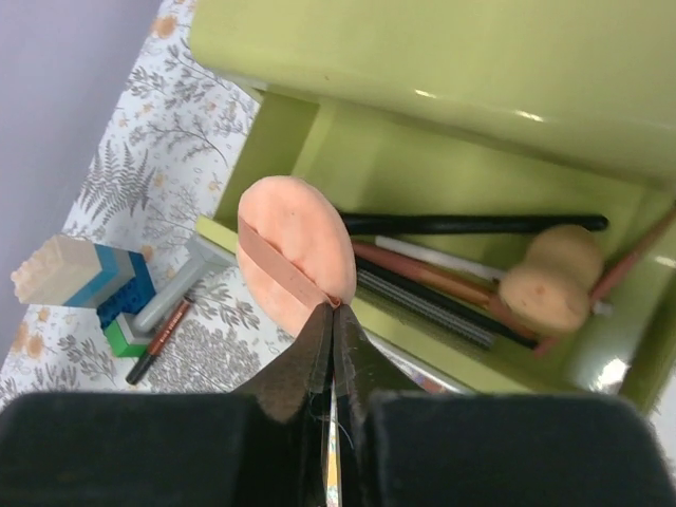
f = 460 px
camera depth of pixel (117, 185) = 51.9cm
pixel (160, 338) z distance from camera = 43.4cm
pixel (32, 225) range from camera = 56.8cm
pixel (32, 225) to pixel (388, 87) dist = 56.0cm
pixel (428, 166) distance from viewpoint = 26.9cm
